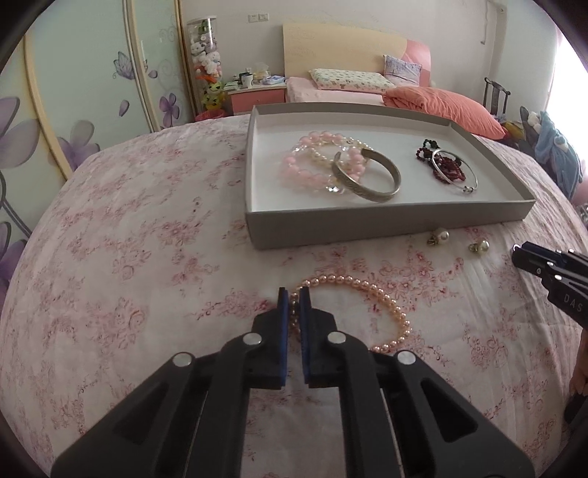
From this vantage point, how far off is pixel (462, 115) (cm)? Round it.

82 centimeters

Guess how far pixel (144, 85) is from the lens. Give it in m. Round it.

0.88 meters

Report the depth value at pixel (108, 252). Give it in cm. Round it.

15 centimeters

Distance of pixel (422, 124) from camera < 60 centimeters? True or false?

True

